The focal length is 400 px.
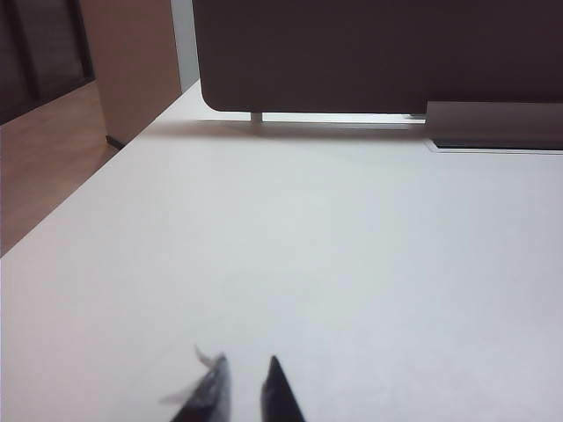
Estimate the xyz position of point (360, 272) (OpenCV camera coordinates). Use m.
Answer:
(0.067, 0.057, 0.376)

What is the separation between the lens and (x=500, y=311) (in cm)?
33.2

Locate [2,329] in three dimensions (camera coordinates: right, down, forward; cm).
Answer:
(-22.4, 9.2, 31.2)

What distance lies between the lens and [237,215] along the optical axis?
0.470m

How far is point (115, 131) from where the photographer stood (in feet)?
8.093

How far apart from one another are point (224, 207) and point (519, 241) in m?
0.330

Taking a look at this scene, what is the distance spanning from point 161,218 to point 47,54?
13.009 feet

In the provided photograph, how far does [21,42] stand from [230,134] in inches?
139.13

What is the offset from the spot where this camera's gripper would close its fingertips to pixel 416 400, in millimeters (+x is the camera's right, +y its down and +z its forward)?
(92, 84, 166)

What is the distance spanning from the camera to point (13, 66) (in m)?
3.243

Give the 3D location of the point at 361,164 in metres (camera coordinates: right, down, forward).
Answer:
(0.111, -0.072, 0.607)

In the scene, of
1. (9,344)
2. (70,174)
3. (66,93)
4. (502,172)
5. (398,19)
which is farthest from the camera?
(66,93)

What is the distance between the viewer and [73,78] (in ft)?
12.894

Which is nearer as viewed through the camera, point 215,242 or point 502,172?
point 215,242

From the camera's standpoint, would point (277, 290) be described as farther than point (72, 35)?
No

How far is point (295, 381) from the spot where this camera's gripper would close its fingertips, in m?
0.194

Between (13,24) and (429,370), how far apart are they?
405.4cm

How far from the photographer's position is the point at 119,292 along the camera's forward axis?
35.2 centimetres

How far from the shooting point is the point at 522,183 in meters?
0.548

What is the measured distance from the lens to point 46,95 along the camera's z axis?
3.591 meters

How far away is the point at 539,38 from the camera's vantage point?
671 millimetres

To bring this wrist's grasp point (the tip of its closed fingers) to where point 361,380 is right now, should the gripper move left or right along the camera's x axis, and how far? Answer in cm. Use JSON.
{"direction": "right", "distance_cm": 5.9}

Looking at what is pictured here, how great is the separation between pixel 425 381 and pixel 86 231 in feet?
1.202

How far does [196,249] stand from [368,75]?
0.480 metres

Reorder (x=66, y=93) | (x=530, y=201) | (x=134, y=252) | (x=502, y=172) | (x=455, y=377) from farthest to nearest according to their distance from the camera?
(x=66, y=93), (x=502, y=172), (x=530, y=201), (x=134, y=252), (x=455, y=377)

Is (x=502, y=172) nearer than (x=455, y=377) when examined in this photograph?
No

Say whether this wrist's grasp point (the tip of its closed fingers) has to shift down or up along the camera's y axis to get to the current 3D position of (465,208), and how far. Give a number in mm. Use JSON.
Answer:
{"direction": "up", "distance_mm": 42}
